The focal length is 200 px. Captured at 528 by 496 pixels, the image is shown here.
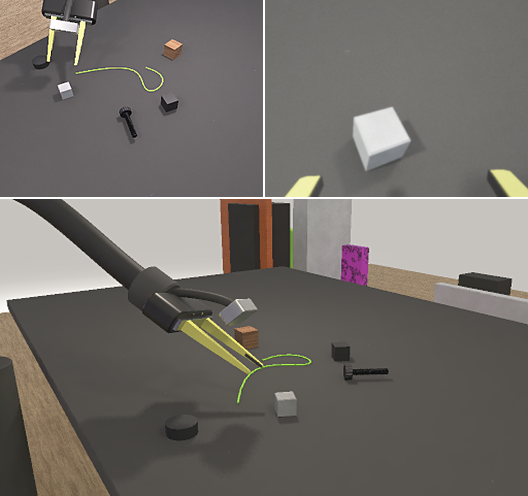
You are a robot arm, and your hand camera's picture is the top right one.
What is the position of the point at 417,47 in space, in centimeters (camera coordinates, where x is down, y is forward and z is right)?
(-6.4, 25.1, 2.8)

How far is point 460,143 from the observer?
0.17 metres

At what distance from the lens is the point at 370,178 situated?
14.0 centimetres

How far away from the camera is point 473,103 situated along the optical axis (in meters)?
0.21

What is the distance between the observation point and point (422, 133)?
171 millimetres

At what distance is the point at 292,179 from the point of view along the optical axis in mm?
130

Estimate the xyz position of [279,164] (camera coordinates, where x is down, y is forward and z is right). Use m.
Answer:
(0.045, 0.134, -0.078)

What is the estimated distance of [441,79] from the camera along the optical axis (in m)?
0.22

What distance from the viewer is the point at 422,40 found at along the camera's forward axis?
0.866ft

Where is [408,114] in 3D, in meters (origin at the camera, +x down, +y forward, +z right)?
(0.014, 0.182, 0.011)

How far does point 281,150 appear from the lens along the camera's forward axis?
5.52 inches

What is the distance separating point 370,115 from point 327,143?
0.04 metres

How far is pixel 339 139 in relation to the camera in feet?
0.50
